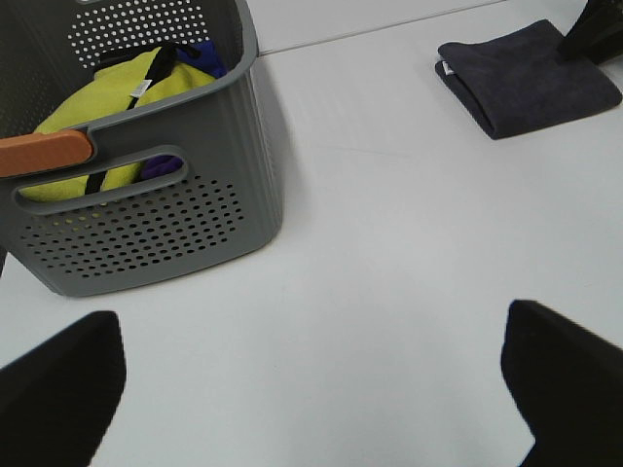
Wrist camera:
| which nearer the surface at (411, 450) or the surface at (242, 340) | The surface at (411, 450) |
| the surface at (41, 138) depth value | 28.6 cm |
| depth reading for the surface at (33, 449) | 8.4 cm |
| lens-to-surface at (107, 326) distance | 11.2 cm |
